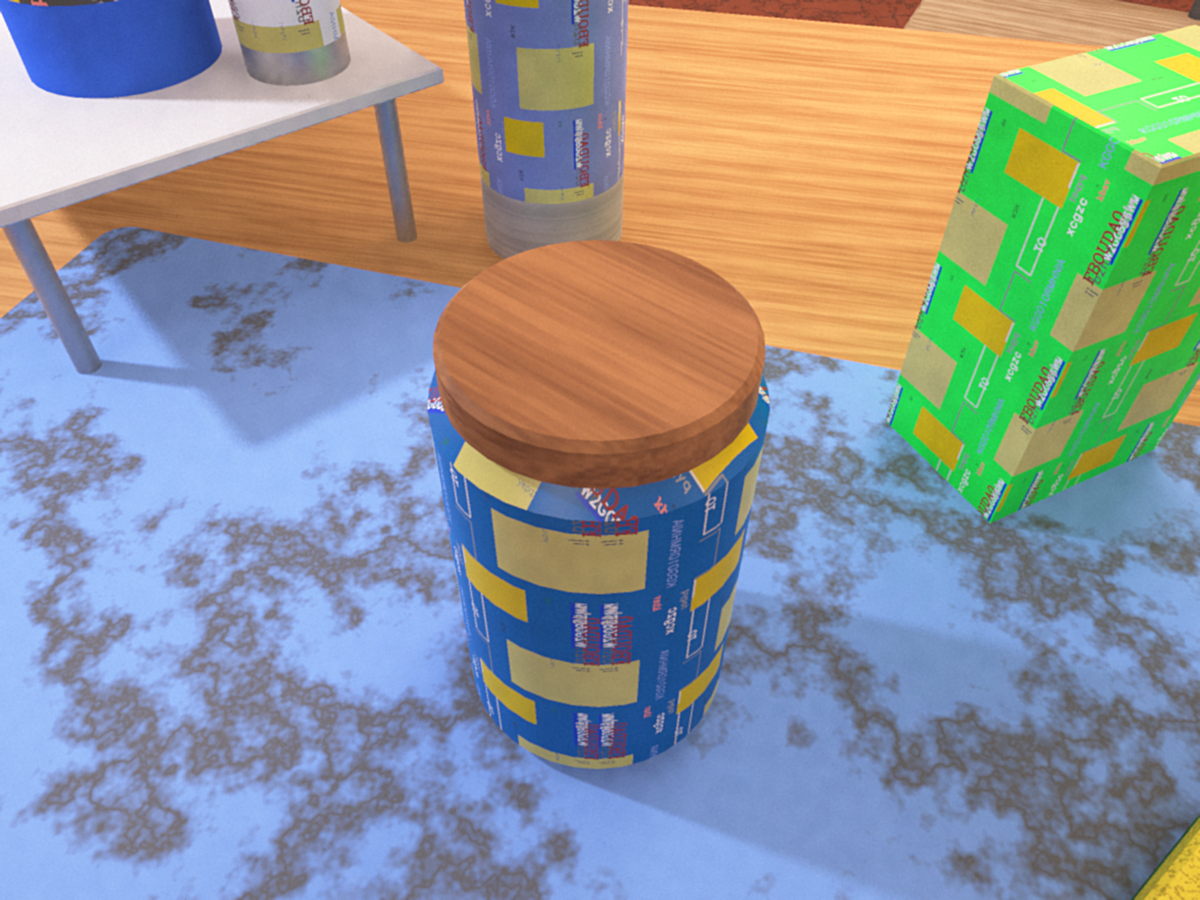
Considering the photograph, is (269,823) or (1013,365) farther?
(1013,365)

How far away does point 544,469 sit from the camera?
0.202 meters

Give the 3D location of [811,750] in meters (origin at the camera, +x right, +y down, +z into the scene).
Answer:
(0.070, 0.099, 0.306)

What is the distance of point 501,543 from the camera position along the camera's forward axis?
8.79 inches

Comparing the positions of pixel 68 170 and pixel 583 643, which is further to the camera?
pixel 68 170

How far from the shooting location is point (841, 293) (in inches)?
18.94

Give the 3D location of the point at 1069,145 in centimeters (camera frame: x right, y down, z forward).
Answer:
(14.4, -9.3, 28.5)

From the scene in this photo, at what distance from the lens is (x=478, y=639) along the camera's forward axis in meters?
0.274

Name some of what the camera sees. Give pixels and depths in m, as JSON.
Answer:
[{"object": "jar", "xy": [597, 489], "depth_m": 0.207}]

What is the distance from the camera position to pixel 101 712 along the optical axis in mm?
313

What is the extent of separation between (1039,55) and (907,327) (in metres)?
0.367

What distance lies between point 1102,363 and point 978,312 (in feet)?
0.148

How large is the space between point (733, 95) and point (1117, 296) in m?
0.400

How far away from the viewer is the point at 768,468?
0.394 meters

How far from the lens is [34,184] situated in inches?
14.40

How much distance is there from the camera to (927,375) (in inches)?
14.90

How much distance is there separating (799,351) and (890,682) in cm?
17.9

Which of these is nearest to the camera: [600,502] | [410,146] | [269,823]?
[600,502]
